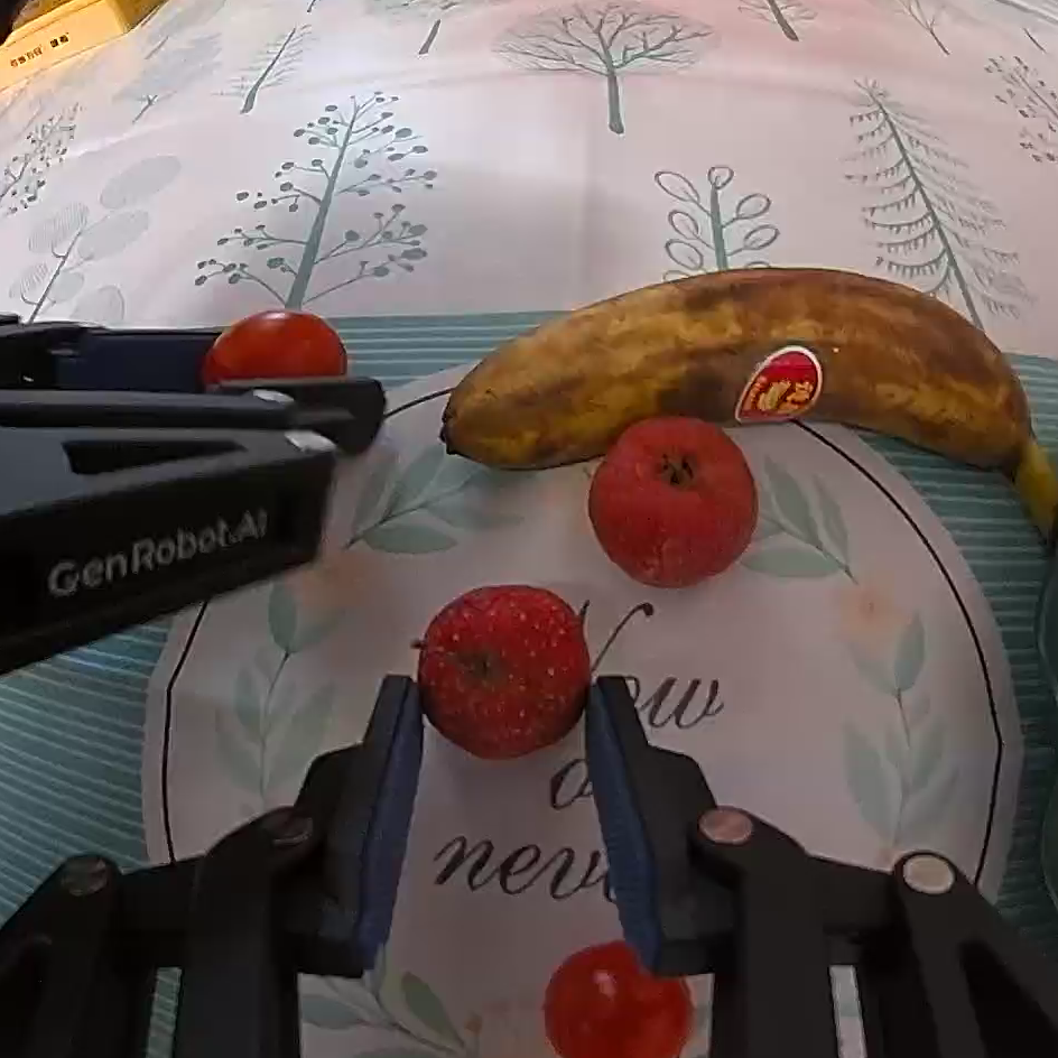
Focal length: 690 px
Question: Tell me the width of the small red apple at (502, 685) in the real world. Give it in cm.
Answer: 3.2 centimetres

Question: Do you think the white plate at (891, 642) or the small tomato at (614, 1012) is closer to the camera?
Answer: The small tomato

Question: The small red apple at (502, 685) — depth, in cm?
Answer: 11.6 centimetres

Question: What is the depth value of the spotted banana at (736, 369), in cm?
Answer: 13.6 centimetres

